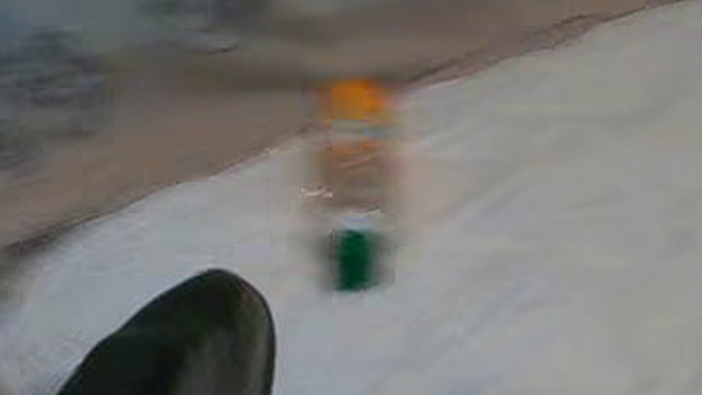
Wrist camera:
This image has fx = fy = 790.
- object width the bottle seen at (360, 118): 4.5 cm
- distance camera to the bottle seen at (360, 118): 51.4 cm
